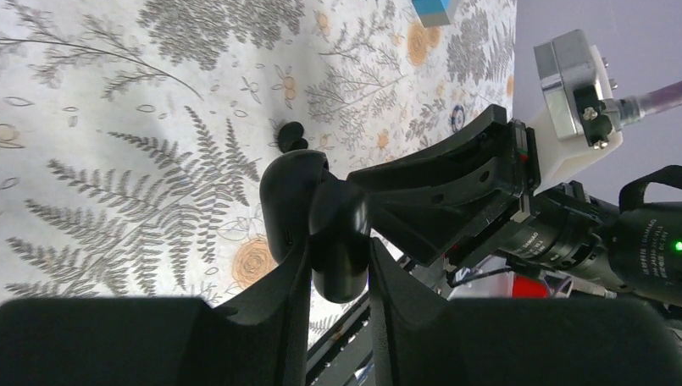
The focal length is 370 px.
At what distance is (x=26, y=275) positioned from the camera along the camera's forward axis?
6.59 inches

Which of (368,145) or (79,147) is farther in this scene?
(368,145)

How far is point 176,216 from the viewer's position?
8.57 inches

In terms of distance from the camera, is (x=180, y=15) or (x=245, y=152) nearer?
(x=180, y=15)

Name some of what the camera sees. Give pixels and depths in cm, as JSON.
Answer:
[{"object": "black charging case", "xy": [313, 212], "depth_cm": 13.0}]

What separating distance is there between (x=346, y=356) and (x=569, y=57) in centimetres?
33.7

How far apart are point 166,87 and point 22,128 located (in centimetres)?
6.7

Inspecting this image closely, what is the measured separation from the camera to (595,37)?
63.3 cm

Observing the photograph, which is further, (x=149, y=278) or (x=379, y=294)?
(x=149, y=278)

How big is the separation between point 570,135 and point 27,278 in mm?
264

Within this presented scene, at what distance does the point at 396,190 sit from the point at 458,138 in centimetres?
5.4

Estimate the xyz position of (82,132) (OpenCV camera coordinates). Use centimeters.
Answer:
(-12.4, -2.9, 17.5)

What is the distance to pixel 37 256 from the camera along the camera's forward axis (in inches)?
6.66

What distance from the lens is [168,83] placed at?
0.202 metres

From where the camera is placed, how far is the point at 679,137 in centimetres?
62.7

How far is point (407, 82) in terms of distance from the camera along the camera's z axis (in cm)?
39.5

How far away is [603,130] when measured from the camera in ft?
0.527

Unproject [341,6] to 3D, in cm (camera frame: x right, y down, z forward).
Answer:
(0.1, -15.4, 29.9)
